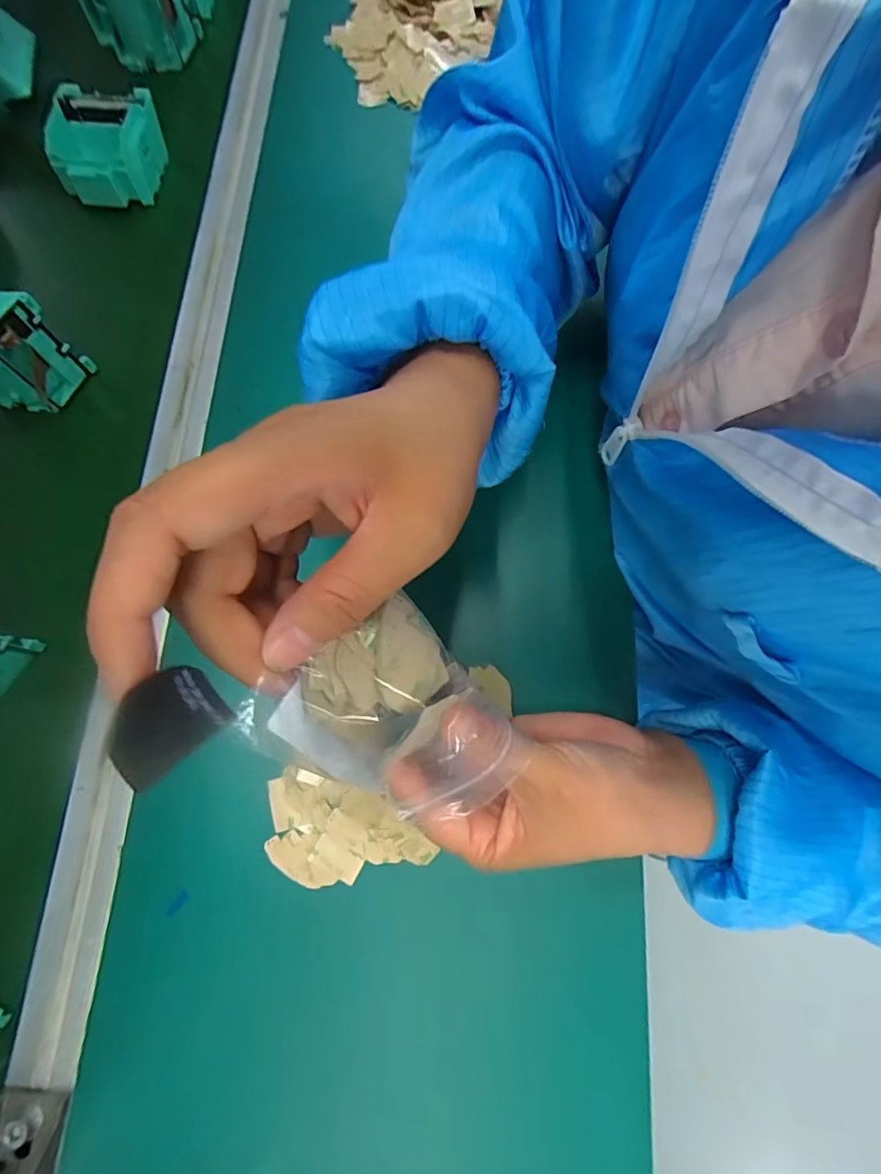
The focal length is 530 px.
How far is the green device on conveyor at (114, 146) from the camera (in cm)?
42.7
